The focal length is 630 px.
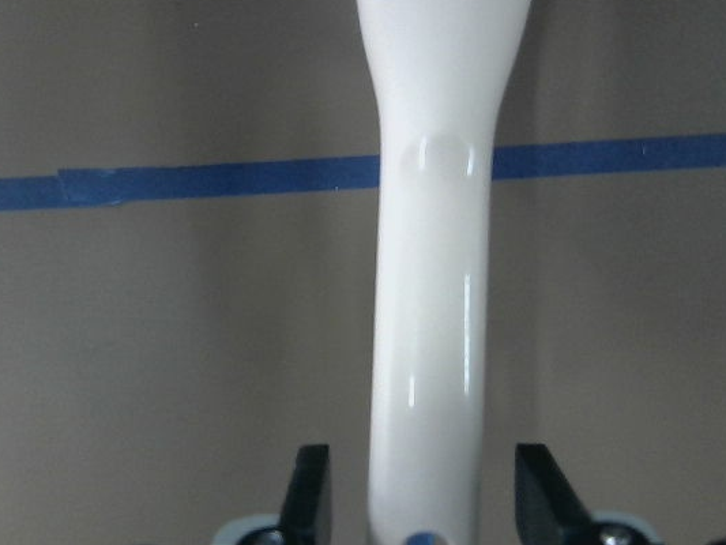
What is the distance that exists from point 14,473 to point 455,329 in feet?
0.575

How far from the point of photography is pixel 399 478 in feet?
0.439

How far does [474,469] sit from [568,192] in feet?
0.305

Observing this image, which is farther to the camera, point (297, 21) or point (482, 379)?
point (297, 21)

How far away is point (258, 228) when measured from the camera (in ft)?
0.630

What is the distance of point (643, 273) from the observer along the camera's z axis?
198 mm

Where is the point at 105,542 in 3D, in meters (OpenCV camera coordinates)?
(-0.092, 0.097, 0.231)

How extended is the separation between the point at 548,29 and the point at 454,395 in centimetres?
10.7

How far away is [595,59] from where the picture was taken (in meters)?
0.176

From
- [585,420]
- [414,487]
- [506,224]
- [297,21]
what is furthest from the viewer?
[585,420]

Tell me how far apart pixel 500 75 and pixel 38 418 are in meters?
0.184

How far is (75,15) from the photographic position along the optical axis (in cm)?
17.1

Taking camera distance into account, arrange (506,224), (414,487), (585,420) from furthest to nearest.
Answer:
(585,420) > (506,224) > (414,487)

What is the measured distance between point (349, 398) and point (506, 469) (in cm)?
6.1

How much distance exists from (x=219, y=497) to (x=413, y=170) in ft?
0.494

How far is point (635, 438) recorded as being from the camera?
0.218 m

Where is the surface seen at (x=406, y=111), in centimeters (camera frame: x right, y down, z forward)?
(0.9, -3.3, 12.8)

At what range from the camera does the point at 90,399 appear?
212 millimetres

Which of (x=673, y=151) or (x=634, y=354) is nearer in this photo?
(x=673, y=151)

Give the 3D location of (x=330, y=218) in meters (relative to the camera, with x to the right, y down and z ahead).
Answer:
(-0.010, -0.016, 0.191)

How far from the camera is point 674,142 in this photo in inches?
7.25

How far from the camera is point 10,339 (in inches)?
8.04

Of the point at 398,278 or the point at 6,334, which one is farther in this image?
the point at 6,334
